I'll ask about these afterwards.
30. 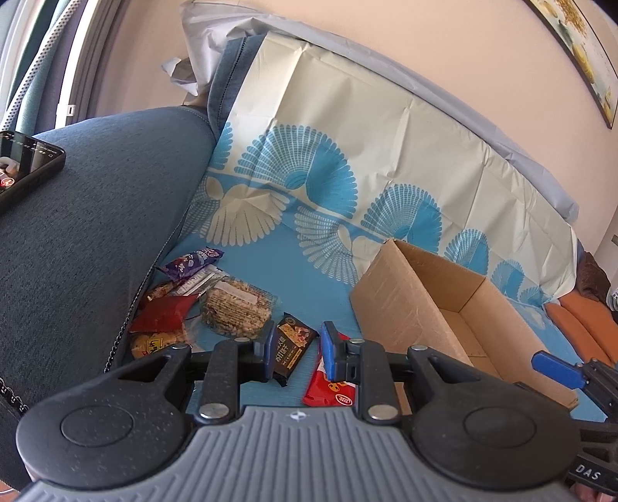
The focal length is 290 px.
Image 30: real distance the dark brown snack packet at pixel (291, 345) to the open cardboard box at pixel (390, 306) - 14.8 cm
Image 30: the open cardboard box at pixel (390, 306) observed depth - 37.7 cm
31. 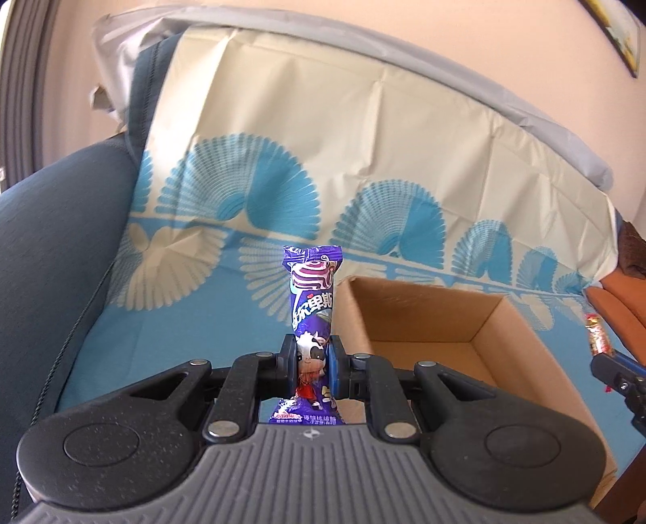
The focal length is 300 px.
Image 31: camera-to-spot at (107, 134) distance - 59.4 cm
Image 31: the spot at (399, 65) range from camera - 50.1 cm
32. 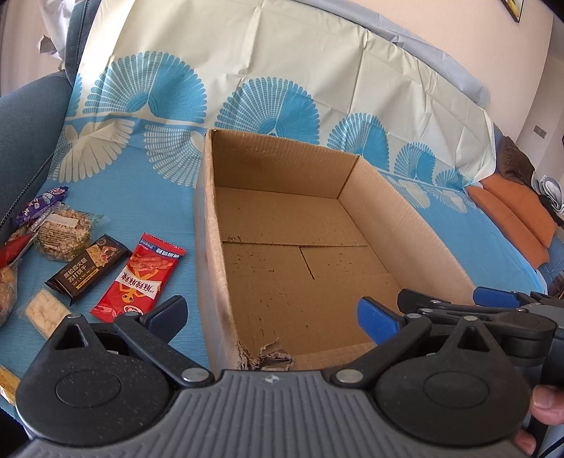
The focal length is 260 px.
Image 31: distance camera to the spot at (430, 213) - 57.4 cm
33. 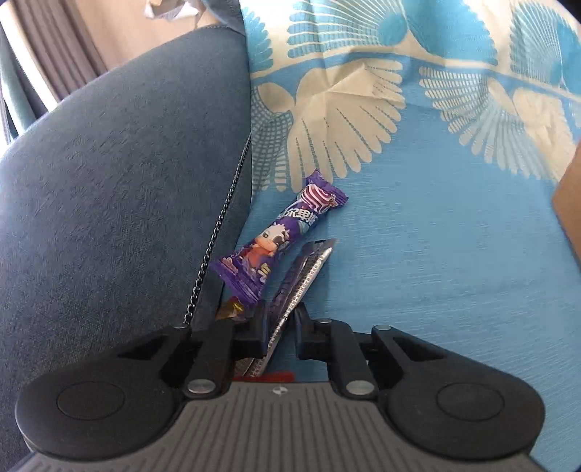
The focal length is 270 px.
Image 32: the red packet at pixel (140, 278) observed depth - 27.7 cm
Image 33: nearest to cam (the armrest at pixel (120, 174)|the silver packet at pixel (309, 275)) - The armrest
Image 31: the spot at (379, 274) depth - 54.8 cm
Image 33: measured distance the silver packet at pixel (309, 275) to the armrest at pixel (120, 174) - 11.4 cm
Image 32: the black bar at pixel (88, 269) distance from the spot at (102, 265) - 1.9 cm
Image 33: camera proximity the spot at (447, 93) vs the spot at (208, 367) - The spot at (208, 367)
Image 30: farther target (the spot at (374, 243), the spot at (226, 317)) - The spot at (374, 243)
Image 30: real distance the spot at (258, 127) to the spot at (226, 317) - 38.0 cm
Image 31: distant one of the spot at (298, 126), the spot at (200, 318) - The spot at (298, 126)
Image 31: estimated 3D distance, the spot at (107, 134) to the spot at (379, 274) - 75.6 cm
